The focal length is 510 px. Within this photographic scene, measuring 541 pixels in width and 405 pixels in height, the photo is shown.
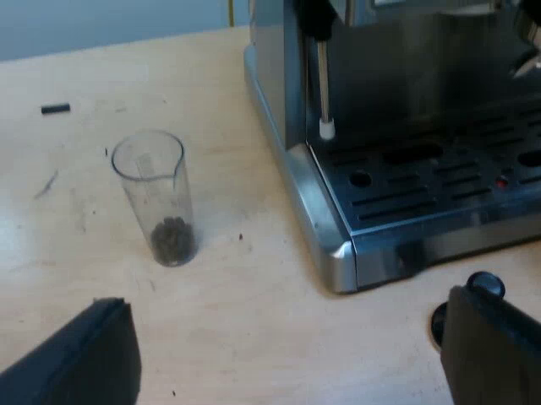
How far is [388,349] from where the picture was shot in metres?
0.39

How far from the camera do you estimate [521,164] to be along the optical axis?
43.7cm

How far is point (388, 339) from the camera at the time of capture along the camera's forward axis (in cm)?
39.5

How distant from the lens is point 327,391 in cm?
37.0

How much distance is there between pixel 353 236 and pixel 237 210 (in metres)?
0.14

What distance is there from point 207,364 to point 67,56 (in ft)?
1.53

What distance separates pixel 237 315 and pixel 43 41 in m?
0.93

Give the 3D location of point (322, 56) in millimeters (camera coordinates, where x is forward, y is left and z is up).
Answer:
(376, -33, 117)

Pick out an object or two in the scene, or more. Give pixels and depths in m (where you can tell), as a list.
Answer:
- steam wand [324, 84]: 0.393 m
- wooden table [254, 337]: 0.399 m
- clear measuring glass [156, 198]
- espresso machine [287, 76]: 0.413 m

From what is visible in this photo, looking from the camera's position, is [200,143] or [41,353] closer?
[41,353]

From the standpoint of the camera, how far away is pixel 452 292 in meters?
0.11

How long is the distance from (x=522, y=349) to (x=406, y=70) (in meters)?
0.38

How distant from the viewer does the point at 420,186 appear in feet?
1.39

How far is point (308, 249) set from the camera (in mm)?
453

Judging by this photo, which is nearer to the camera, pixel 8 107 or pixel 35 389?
pixel 35 389

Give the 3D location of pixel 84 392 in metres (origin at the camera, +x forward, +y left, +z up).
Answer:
(0.091, 0.034, -0.031)

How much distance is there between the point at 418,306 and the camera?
0.41 m
